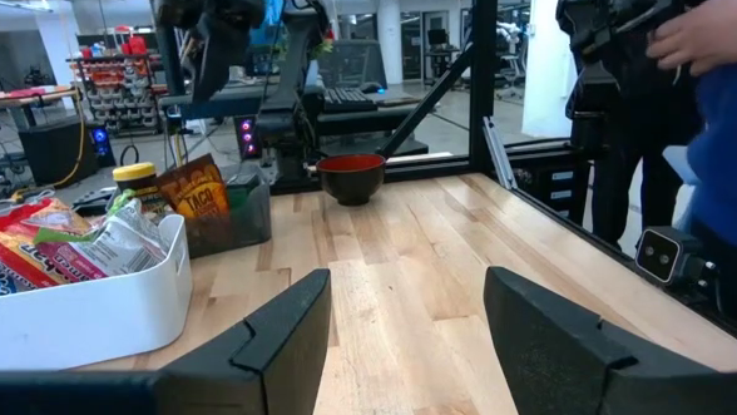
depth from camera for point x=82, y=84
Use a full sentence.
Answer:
From where the picture was taken, point x=82, y=84 is about 448.6 cm away.
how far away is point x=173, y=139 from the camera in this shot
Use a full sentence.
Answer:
The estimated depth of point x=173, y=139 from the camera is 128.0 cm.
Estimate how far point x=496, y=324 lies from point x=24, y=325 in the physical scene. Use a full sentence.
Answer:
The distance of point x=24, y=325 from point x=496, y=324 is about 38.2 cm.
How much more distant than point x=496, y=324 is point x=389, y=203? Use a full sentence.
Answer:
How much farther point x=389, y=203 is than point x=496, y=324 from the camera: 57.9 cm.
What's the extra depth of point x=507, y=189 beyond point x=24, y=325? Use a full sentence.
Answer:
Behind point x=24, y=325, at a greater camera distance, sits point x=507, y=189, by 37.8 cm.
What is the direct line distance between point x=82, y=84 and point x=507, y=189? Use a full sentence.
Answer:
The distance from point x=82, y=84 to point x=507, y=189 is 525.6 cm.
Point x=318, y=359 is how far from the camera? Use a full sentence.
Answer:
Point x=318, y=359 is at a depth of 8.9 cm.
